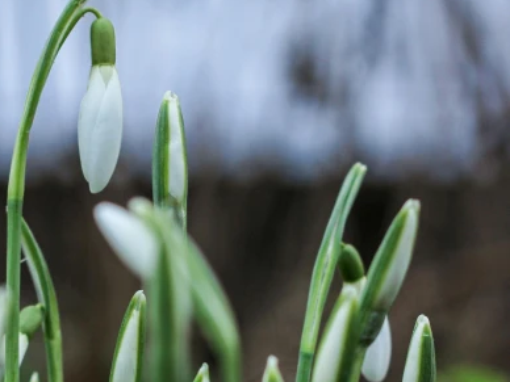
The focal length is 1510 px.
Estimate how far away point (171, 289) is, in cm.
18.7
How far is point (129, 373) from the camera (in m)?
0.243
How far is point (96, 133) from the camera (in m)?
0.243
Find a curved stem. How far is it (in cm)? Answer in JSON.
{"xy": [15, 277], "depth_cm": 23.0}
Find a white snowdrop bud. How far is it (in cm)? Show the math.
Location: (100, 110)
Opposite edges: (95, 193), (104, 17)
Apparent span = √((104 − 95)² + (193 − 17)²) = 176 px
Actual span ≈ 2.9 cm
Depth = focal length × actual span ÷ apparent span = 1510 × 2.9 ÷ 176 = 24.9 cm
